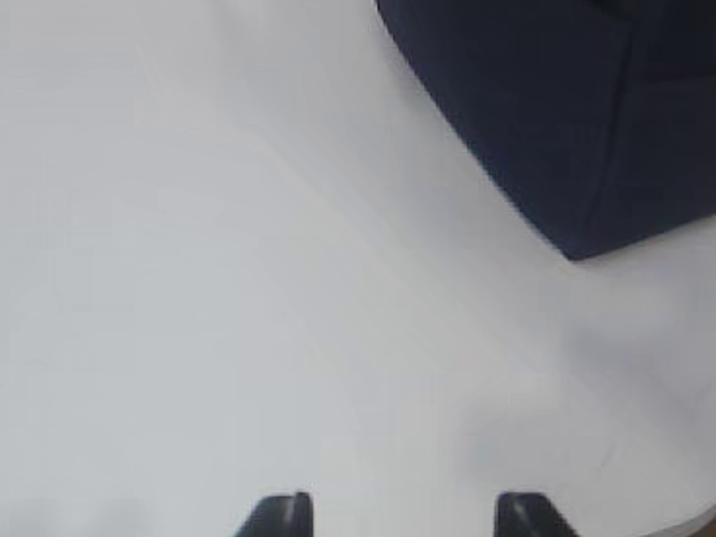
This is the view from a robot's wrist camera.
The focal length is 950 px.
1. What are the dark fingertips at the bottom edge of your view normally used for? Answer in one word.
Grasping
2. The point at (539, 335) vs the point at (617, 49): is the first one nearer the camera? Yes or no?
No
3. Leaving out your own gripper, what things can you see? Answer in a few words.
Dark navy fabric item, white surface
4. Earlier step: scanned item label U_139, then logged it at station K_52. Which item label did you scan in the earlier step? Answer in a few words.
Label U_139
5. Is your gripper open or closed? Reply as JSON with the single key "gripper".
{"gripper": "open"}
